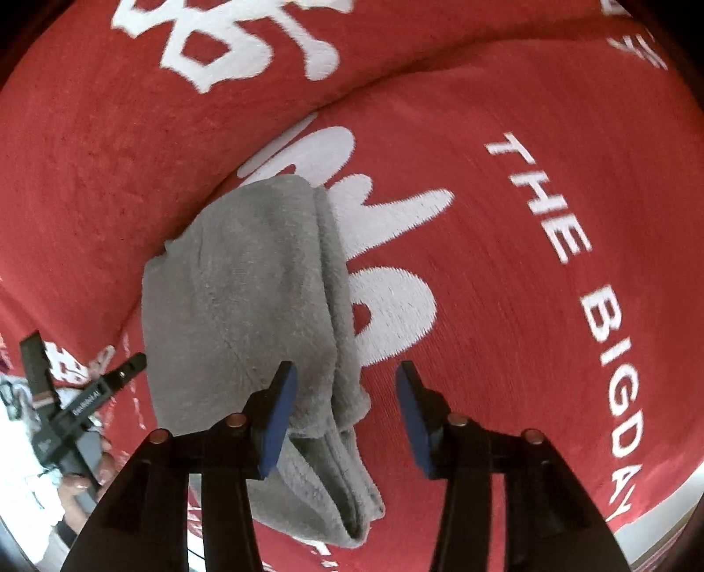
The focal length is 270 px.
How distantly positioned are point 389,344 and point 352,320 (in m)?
0.027

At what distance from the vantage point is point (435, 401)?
8.8cm

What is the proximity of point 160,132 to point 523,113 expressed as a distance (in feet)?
0.923

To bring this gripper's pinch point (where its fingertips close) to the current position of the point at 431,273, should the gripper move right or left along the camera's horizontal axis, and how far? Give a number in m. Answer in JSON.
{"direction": "right", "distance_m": 0.049}

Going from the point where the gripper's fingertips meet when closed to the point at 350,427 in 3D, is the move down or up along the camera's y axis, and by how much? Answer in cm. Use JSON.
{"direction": "down", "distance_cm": 4.4}

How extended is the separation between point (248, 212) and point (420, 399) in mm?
183

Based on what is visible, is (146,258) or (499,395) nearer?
(499,395)

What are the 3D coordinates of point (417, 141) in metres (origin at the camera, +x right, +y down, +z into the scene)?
(0.050, -0.112, 0.165)

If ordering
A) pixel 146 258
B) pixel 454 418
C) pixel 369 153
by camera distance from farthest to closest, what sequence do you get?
pixel 146 258 > pixel 369 153 > pixel 454 418

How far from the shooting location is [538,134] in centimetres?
12.6

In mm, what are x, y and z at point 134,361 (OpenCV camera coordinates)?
(-232, 69, 220)

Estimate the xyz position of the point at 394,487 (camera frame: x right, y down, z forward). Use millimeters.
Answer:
(33, 130, 151)

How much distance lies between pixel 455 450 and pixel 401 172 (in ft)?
0.549

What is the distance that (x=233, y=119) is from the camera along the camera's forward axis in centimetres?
17.9

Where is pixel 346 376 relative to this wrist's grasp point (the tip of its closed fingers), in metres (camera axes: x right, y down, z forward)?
(-0.002, 0.009, 0.023)

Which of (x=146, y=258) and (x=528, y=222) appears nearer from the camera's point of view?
(x=528, y=222)

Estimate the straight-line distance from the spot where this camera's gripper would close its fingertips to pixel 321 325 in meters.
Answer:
0.037

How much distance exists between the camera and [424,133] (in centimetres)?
16.3

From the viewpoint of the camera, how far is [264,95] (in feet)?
0.547

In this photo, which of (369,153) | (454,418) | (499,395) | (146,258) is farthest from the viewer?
(146,258)

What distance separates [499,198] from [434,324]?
0.292 ft

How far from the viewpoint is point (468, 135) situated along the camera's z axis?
14.9cm

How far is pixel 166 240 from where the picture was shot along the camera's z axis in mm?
296

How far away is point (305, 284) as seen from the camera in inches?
6.52

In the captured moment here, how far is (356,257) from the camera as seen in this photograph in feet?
0.584

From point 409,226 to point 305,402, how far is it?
12.2cm

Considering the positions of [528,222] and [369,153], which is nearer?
[528,222]
